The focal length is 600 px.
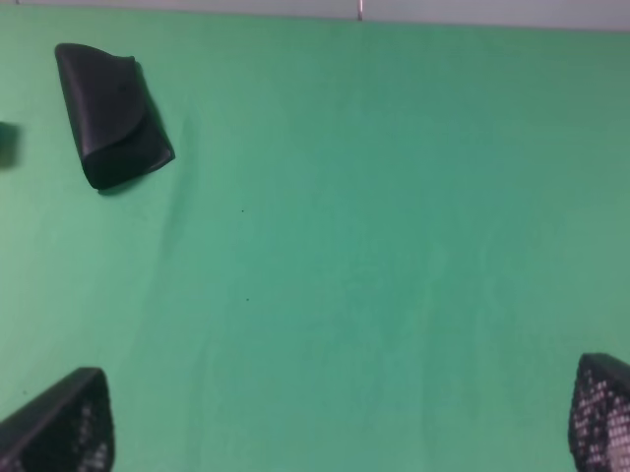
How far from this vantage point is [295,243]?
463mm

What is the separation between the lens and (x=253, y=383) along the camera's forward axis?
0.394 m

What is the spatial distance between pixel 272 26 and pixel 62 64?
8.46 inches

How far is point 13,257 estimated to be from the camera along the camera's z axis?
46.1 cm

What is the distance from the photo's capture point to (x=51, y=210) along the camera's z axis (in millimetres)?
489

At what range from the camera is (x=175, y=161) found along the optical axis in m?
0.518

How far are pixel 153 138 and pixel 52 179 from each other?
0.295 ft

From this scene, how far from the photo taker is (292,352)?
40.7 cm

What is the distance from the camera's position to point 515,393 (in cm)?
38.7

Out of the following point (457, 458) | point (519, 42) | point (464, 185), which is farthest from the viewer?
point (519, 42)

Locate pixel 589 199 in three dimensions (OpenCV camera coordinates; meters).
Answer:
(0.218, -0.030, 0.485)

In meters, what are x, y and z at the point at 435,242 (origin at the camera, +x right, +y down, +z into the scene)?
(0.091, 0.004, 0.460)

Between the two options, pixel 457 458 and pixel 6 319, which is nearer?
pixel 457 458

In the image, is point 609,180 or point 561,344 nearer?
point 561,344

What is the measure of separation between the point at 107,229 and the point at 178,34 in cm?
25.8

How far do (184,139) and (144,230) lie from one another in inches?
4.11

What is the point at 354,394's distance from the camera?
388mm

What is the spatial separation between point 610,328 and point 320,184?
0.790ft

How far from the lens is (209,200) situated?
1.613 ft

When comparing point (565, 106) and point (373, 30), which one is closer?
point (565, 106)

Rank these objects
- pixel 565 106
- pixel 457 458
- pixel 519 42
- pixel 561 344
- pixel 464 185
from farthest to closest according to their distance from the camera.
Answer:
pixel 519 42 > pixel 565 106 > pixel 464 185 > pixel 561 344 > pixel 457 458

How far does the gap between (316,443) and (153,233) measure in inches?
8.24

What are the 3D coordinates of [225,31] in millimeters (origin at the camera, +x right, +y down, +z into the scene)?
(-96, -215, 633)
